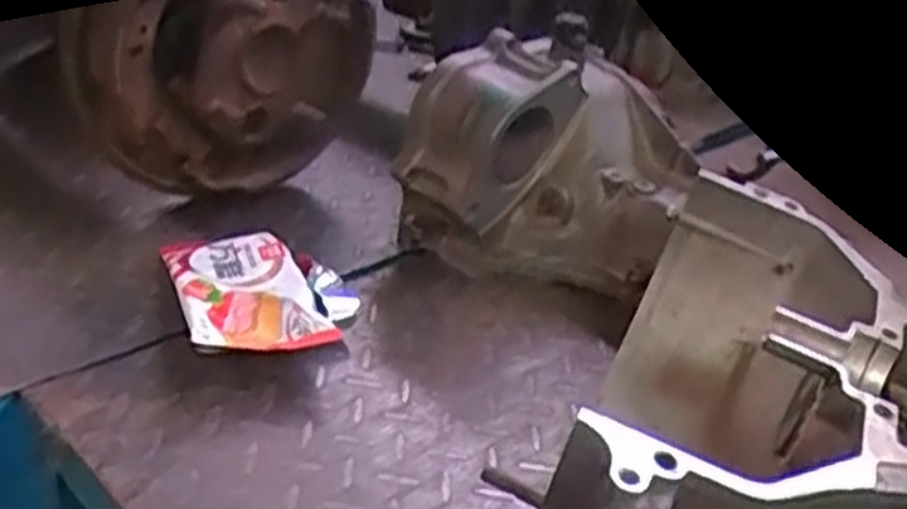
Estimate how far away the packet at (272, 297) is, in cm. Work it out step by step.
Edges: (183, 318), (355, 292)
Physical size ≈ 11.8 cm
Apparent size = √((355 - 183)² + (318 - 292)²) = 174 px
Focal length ≈ 970 px
Distance = focal length · physical size / apparent size = 970 · 11.8 / 174 = 65.8 cm
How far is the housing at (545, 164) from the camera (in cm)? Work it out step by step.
Edges: (405, 130), (694, 183)
Physical size ≈ 22.7 cm
Apparent size = √((694 - 405)² + (183 - 130)²) = 294 px
Distance = focal length · physical size / apparent size = 970 · 22.7 / 294 = 74.9 cm
